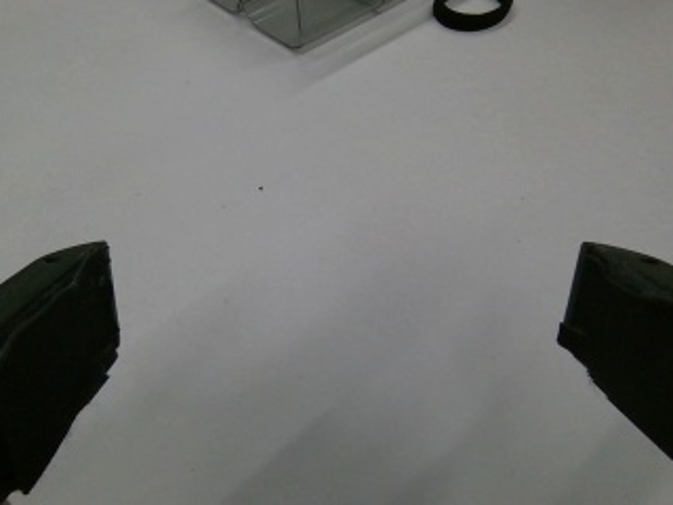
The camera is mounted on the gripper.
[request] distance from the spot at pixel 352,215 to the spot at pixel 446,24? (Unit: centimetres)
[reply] Roughly 14.7 centimetres.
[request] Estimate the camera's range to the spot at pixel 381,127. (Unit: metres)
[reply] Roughly 0.211 metres.
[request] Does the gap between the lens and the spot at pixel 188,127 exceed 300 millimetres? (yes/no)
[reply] No.
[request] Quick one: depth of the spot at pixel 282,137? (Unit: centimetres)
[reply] Roughly 21.0 centimetres.
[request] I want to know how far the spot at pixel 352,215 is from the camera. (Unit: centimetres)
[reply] Roughly 18.0 centimetres.
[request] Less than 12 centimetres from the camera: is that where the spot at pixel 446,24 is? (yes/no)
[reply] No.
